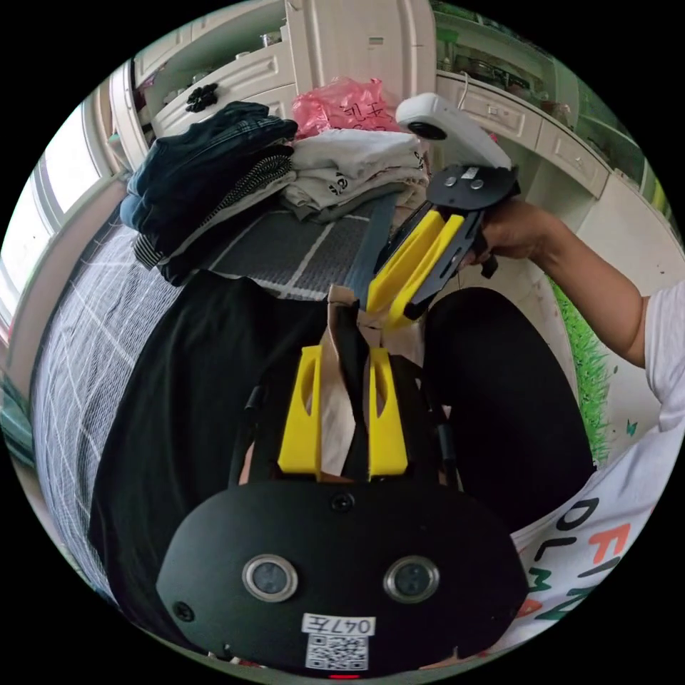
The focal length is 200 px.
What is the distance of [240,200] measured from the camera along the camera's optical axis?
0.331 m

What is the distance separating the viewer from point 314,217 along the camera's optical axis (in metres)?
0.371

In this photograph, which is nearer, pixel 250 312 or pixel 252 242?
pixel 250 312

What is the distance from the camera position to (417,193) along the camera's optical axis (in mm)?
466

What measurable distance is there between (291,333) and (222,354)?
101 mm

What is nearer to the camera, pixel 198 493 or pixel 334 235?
pixel 198 493

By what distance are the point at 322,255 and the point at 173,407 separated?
1.104 ft

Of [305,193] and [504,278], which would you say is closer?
[305,193]

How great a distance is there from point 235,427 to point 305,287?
221mm

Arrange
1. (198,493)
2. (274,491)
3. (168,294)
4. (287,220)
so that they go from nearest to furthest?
(274,491) < (198,493) < (168,294) < (287,220)

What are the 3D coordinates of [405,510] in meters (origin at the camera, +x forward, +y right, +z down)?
(0.044, 0.017, 0.046)

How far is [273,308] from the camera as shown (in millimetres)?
274

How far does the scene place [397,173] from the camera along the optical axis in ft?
1.249

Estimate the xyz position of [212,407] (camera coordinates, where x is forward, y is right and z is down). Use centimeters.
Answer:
(21.1, -16.3, 7.3)

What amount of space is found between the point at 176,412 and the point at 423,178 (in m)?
0.844

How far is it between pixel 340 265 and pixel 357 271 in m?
0.033

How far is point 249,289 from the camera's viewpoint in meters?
0.279

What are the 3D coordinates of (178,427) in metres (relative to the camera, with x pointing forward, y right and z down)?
(0.198, -0.221, 0.105)

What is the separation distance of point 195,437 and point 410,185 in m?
0.756

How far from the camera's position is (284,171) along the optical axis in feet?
1.116

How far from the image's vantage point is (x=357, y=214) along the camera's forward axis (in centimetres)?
38.3

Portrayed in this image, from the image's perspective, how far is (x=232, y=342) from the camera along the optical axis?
24.7cm

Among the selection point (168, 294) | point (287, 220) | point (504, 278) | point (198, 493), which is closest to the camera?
point (198, 493)
